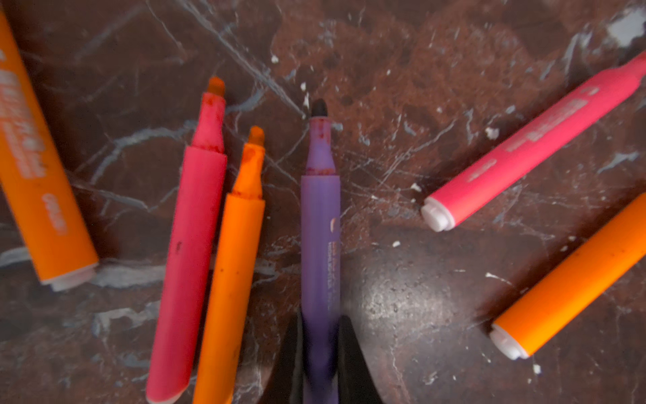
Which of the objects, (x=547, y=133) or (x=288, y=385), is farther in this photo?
(x=547, y=133)

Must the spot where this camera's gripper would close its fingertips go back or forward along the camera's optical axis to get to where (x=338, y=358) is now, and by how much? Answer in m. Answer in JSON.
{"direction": "back", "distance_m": 0.022}

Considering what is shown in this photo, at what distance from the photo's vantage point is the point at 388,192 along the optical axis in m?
0.102

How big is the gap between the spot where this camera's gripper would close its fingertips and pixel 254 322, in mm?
31

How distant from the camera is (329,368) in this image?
79 millimetres

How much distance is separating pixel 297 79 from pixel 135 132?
70 millimetres

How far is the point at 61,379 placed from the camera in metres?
0.099

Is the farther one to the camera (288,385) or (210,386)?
(210,386)

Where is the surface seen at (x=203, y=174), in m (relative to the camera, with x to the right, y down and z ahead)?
(-0.044, -0.009, 0.084)

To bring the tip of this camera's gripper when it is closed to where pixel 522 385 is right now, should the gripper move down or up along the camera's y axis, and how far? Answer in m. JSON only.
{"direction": "down", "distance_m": 0.037}

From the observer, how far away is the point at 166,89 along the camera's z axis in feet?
0.304

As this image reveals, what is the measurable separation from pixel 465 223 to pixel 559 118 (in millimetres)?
53

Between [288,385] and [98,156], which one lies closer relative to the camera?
[288,385]

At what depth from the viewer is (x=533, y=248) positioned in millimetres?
110

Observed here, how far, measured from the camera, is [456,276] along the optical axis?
4.25 inches

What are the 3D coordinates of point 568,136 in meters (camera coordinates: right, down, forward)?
(0.101, -0.025, 0.093)

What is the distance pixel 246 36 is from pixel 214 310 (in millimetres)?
103

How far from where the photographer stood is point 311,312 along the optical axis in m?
0.082

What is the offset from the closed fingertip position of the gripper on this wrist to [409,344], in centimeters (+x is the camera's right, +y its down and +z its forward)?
(4.3, 1.4, 1.5)

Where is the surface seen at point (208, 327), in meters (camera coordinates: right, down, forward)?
(-0.044, 0.046, 0.089)

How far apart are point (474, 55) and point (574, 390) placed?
16.6cm

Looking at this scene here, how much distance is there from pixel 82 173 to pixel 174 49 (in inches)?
2.38

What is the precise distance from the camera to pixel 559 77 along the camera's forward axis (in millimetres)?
103

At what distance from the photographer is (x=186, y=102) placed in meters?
0.093

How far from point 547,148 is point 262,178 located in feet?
0.388
